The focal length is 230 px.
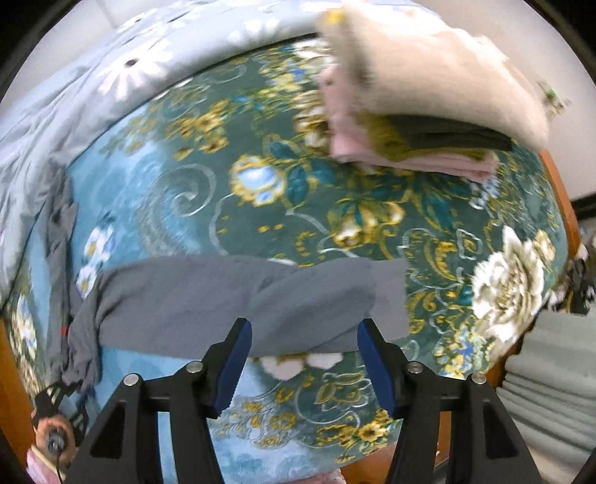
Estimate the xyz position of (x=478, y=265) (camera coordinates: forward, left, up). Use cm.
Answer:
(28.7, -29.1, -1.4)

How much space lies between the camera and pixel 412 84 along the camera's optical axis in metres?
0.13

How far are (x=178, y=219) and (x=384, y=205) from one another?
29.3cm

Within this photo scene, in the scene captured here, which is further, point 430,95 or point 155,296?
point 155,296

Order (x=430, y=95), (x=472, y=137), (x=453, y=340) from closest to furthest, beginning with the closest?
(x=430, y=95) < (x=472, y=137) < (x=453, y=340)

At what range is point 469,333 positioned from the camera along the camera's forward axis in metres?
0.28

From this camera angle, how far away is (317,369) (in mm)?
291

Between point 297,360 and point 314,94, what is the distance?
0.42 metres

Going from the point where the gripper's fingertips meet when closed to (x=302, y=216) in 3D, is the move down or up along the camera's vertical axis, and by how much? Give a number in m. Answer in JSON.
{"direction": "up", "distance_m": 0.090}

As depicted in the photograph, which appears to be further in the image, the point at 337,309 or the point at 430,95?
the point at 337,309

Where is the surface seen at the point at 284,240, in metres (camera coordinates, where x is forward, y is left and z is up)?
(0.298, 0.020, 0.022)

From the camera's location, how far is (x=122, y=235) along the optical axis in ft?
0.93

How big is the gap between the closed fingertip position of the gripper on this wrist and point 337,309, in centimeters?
17.2

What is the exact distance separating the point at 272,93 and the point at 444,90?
0.28 metres

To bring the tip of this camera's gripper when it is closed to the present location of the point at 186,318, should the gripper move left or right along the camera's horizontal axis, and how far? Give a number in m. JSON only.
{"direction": "left", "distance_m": 0.162}

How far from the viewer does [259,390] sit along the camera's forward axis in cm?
29.3

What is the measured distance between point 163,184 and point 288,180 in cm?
19.2

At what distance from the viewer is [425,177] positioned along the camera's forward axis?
303mm

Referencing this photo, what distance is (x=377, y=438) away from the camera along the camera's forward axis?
0.28 metres

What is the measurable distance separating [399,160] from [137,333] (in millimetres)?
456

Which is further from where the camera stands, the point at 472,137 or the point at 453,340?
the point at 453,340

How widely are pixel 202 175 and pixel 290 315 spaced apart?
0.768 ft

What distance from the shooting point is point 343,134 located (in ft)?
0.90

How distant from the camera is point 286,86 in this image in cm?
31.5

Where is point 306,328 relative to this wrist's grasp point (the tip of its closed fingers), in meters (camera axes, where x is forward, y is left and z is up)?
(0.161, -0.008, -0.057)

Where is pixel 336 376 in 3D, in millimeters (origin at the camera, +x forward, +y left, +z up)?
(289, -53, -168)

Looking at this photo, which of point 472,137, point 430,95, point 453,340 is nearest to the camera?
point 430,95
